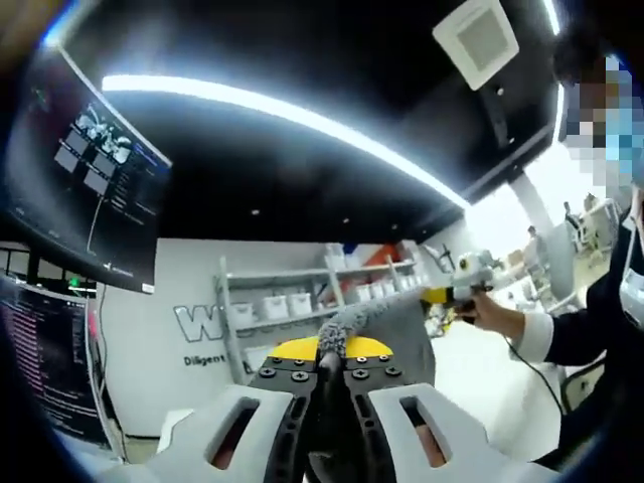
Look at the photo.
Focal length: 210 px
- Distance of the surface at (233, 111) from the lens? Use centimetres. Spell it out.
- one hundred fifty-two centimetres
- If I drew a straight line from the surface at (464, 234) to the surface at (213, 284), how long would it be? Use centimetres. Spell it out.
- six hundred four centimetres
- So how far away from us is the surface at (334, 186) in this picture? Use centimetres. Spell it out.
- two hundred eighty-seven centimetres
